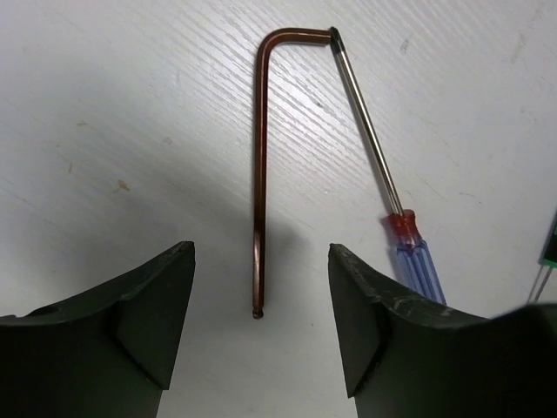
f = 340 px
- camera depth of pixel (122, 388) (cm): 8.2
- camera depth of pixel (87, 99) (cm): 15.0
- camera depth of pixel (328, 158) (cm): 17.5
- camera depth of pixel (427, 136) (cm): 18.1
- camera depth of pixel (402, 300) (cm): 8.4
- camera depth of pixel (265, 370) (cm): 19.8
